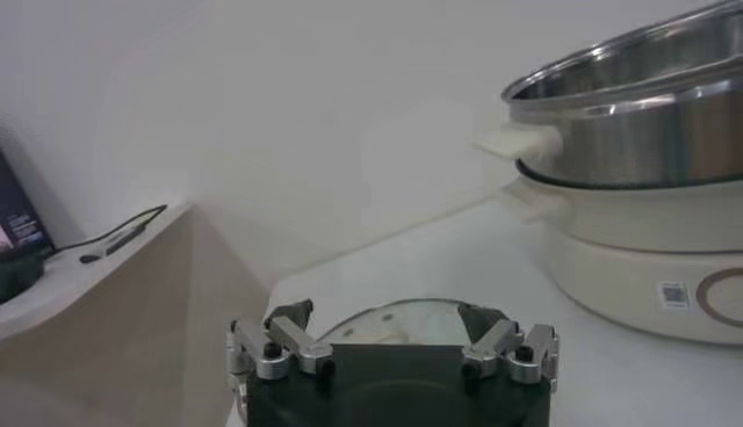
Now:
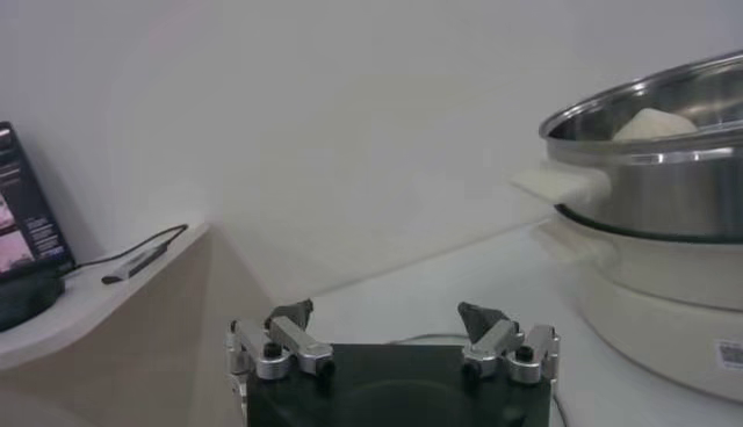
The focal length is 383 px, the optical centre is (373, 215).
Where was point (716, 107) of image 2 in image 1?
[668, 70]
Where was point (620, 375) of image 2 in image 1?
[580, 324]
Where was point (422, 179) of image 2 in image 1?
[397, 153]
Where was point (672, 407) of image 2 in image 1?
[624, 348]
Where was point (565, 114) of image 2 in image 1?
[528, 79]
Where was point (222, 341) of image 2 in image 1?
[208, 321]
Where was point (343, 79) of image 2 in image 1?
[315, 55]
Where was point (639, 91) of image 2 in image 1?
[597, 56]
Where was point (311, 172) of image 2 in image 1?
[288, 149]
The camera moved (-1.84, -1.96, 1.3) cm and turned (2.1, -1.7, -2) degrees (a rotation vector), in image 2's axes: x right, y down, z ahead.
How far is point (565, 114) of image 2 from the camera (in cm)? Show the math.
Match in image 1: (528, 79)
Lens distortion: small
With the camera's turn undone = (528, 79) rotated by (-2.1, 1.7, 2) degrees = (544, 99)
Shift in x = 544 − 565 = -21 px
Pixels from centre = 544 − 373 = 171 px
Depth = (focal length × move right − pixels from centre × move ahead) / shift = (383 × (-1.84) − 171 × 1.3) / (-21) = (-704.72 − 222.3) / (-21) = -927.02 / (-21) = 44.1 cm
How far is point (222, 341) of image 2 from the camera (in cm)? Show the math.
Match in image 1: (208, 321)
Lens distortion: small
With the camera's turn undone = (208, 321) rotated by (-2.1, 1.7, 2) degrees = (216, 329)
Shift in y = 329 − 341 = -12 px
Pixels from centre = 329 − 215 = 114 px
Depth = (focal length × move down − pixels from centre × move ahead) / shift = (383 × (-1.96) − 114 × 1.3) / (-12) = (-750.68 − 148.2) / (-12) = -898.88 / (-12) = 74.9 cm
